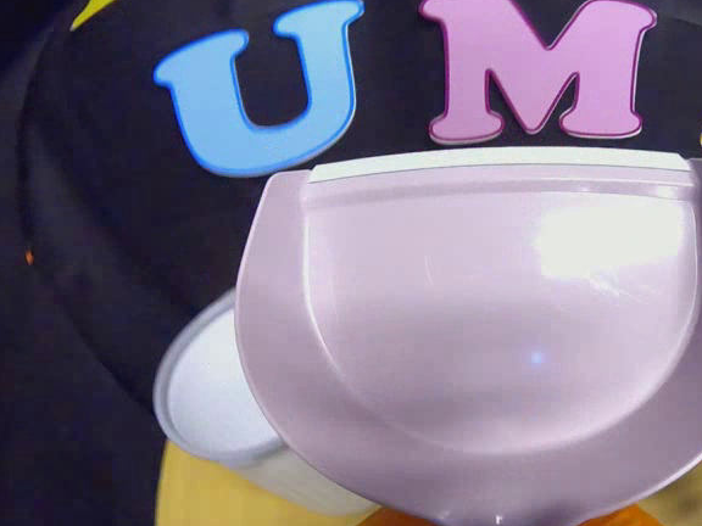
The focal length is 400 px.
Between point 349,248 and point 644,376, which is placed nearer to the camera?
point 644,376

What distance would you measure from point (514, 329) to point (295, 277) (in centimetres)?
9.4

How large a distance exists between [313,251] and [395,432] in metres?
0.091

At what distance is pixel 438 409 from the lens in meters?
0.133

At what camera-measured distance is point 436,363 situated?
14.0cm

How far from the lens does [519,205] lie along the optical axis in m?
0.140

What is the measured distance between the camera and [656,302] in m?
0.113

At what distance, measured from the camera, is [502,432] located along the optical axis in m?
0.120

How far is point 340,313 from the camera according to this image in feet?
0.528

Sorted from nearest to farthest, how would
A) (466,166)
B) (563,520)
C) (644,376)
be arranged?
(563,520) < (644,376) < (466,166)

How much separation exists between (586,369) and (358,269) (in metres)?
0.101

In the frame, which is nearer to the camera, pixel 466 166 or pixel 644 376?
pixel 644 376

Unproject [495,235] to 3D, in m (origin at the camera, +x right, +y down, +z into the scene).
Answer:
(0.055, -0.013, 0.142)

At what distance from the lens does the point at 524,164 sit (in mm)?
138

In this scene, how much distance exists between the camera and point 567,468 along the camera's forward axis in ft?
0.308

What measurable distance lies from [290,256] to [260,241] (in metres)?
0.017

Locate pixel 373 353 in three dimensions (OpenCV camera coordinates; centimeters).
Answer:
(0.8, 4.0, 15.1)
